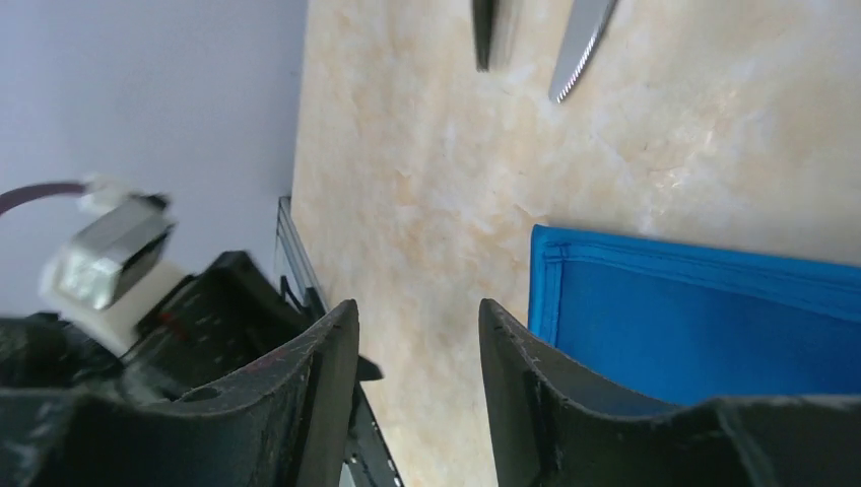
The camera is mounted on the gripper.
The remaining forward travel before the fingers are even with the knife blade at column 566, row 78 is 10.9 cm.
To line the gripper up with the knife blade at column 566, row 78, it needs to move 6.7 cm right.
